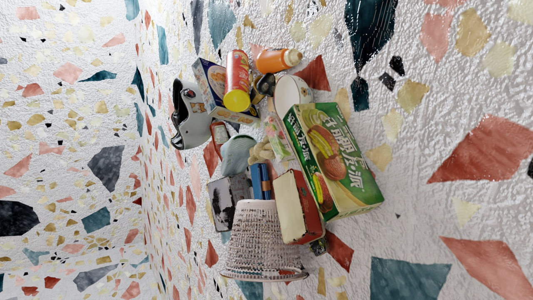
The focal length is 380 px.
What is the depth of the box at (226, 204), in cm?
133.3
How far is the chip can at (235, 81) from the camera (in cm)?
108.0
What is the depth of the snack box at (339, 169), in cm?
76.5
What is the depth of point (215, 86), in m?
1.093
